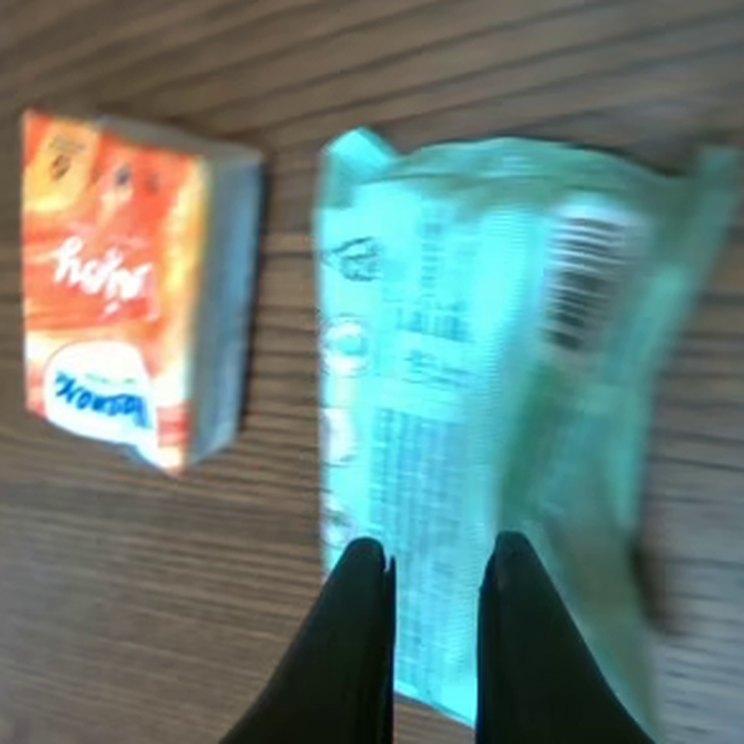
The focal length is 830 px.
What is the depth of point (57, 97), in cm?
21.0
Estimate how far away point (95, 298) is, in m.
0.185
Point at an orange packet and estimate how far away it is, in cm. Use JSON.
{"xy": [143, 194], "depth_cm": 17.3}
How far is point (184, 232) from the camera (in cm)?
17.2
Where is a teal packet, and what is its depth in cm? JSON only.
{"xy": [514, 252], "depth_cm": 15.0}
